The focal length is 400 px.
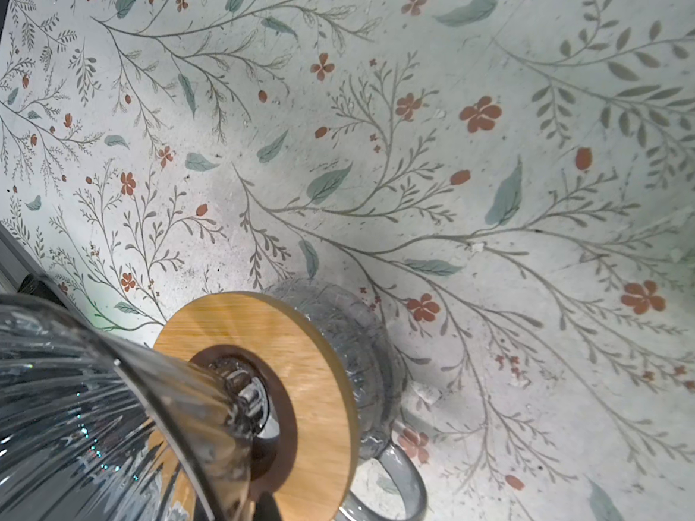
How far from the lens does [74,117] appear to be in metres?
0.324

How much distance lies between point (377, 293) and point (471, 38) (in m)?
0.130

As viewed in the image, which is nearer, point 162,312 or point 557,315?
point 557,315

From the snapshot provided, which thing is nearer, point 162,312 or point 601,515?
point 601,515

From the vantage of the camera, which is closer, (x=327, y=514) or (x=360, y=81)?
(x=327, y=514)

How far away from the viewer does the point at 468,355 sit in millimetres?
234

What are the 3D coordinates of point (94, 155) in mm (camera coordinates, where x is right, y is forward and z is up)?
(-222, 317, 88)

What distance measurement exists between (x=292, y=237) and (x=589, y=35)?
16.5 centimetres

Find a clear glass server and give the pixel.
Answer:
[361,335]

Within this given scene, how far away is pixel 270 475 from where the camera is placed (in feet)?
0.485

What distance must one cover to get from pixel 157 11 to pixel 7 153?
0.233 meters

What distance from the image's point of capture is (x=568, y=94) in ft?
0.725

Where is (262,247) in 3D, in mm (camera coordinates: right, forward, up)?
(-59, 269, 8)

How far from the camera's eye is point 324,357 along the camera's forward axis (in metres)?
0.143

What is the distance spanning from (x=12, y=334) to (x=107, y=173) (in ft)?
0.905

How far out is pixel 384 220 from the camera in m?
0.245

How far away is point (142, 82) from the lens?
0.298 metres

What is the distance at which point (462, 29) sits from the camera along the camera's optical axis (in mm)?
233
